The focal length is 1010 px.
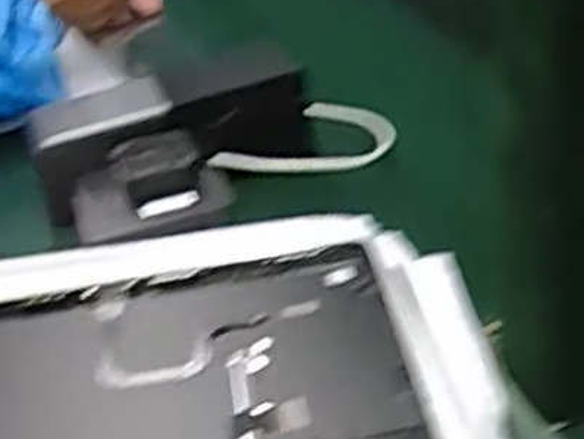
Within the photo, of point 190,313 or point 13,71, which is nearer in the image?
point 190,313

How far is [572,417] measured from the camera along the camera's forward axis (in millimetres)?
394

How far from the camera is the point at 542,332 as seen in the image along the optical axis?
1.215 feet

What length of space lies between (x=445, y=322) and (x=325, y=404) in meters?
0.079

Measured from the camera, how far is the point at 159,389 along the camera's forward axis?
1.349ft

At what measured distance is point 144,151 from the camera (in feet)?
1.769

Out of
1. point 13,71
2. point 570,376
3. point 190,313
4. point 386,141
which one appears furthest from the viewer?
point 13,71

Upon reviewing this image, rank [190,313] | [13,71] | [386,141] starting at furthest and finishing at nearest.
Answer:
[13,71] > [386,141] > [190,313]

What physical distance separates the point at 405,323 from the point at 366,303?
0.071ft

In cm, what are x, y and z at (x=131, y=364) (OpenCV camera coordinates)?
(-6.7, 6.0, 42.2)

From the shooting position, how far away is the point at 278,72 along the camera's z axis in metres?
0.574

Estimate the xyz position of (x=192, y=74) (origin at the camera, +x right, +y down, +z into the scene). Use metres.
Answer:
(-0.056, -0.082, 0.569)

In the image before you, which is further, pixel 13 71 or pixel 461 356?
pixel 13 71

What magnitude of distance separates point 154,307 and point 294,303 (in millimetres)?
64

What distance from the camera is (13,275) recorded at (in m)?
0.492

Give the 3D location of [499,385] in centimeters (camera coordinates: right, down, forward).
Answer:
(8.4, 6.7, 40.8)

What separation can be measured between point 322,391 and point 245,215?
139 millimetres

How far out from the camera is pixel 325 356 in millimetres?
410

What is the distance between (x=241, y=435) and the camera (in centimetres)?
38.0

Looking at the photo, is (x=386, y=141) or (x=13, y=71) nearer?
(x=386, y=141)

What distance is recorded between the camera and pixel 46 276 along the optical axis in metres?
0.492

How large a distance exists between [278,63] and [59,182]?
140 mm

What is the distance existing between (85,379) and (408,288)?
146 mm
